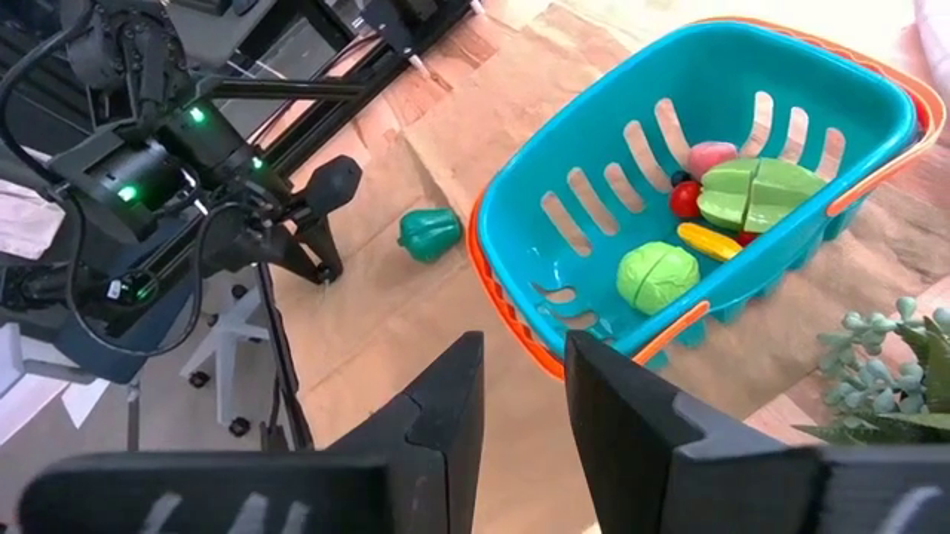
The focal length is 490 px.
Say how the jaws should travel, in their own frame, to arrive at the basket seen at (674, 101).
Right 12.5 centimetres, up 4.5 centimetres, forward 27.1 centimetres

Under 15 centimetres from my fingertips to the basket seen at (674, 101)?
No

